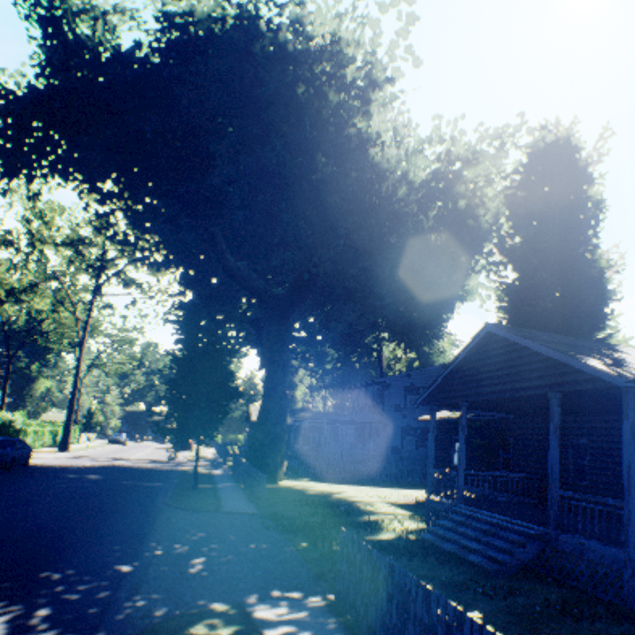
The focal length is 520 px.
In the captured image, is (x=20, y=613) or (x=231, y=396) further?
(x=231, y=396)

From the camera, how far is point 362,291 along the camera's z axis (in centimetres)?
3026

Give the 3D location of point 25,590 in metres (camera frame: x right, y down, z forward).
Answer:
(-4.76, 4.57, 9.27)

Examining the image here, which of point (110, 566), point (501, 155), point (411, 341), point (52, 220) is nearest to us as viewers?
point (110, 566)

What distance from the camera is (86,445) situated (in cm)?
6464

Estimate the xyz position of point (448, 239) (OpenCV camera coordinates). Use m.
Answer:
(6.92, -4.00, 26.27)

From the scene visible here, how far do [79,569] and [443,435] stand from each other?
22.2 meters

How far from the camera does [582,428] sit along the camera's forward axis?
704 inches

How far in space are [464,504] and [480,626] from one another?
44.8ft

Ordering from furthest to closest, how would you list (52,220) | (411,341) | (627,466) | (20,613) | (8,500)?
(52,220), (411,341), (8,500), (627,466), (20,613)

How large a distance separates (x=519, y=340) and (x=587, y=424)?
692 centimetres

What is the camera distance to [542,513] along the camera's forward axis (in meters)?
16.1

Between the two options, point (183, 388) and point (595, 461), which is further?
point (183, 388)

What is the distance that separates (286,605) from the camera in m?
8.63

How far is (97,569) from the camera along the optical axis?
1069 cm

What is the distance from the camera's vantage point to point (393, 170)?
2801cm

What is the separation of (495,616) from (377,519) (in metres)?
10.2

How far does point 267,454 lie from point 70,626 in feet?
84.3

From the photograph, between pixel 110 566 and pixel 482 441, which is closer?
pixel 110 566

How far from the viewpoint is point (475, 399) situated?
1635cm

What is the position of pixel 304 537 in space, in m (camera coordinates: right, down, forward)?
(-0.29, 6.48, 15.16)

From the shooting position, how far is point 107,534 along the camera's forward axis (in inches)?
560

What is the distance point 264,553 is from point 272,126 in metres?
19.5
